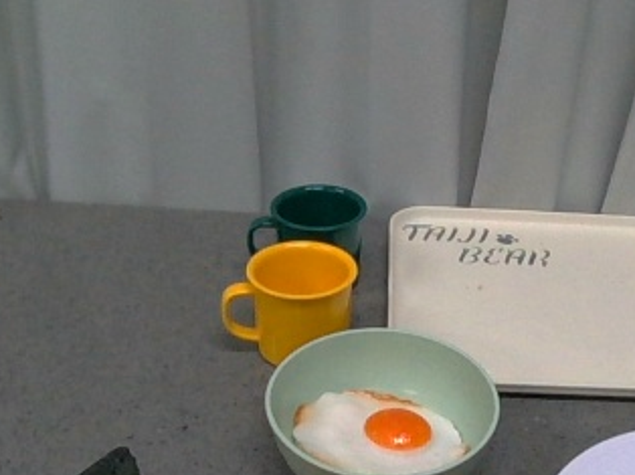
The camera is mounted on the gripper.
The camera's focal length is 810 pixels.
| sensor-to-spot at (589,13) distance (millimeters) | 670 |
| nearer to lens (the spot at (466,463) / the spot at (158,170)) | spot at (466,463) |
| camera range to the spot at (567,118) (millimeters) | 707 |
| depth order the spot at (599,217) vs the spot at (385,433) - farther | spot at (599,217) |
